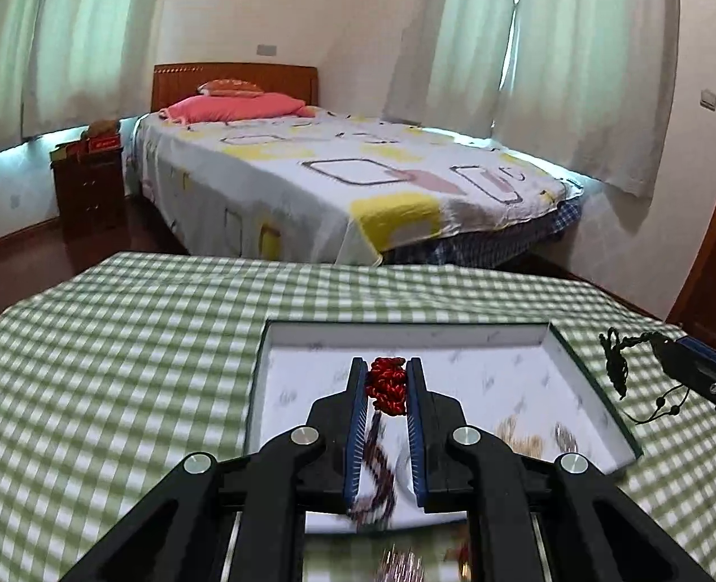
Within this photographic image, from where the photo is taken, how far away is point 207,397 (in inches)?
11.29

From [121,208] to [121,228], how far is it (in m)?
0.120

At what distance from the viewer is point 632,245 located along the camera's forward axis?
1.300 metres

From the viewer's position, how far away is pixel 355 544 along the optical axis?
7.52 inches

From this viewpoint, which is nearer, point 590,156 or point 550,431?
point 550,431

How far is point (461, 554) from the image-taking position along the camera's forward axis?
0.177 m

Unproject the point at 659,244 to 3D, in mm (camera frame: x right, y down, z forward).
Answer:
(1430, -219, 1190)

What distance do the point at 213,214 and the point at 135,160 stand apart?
1.386 m

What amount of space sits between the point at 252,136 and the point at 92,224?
1.263m

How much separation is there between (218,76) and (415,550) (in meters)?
2.648

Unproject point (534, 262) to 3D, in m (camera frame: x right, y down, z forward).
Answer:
(0.956, -0.155, 1.719)

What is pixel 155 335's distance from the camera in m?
0.342

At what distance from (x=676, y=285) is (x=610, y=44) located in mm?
1213

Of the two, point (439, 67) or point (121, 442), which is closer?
point (121, 442)

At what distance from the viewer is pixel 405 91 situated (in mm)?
1898

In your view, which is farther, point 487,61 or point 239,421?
point 487,61

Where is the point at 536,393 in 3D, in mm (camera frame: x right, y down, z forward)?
(186, 110, 322)

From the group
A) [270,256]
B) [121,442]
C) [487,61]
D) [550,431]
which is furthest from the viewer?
[487,61]

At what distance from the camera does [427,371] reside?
345mm

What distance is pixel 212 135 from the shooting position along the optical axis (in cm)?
118.3

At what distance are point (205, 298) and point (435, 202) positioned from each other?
18.10 inches

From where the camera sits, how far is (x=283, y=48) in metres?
2.225

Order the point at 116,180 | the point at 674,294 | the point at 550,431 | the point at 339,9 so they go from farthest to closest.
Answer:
the point at 339,9
the point at 116,180
the point at 674,294
the point at 550,431
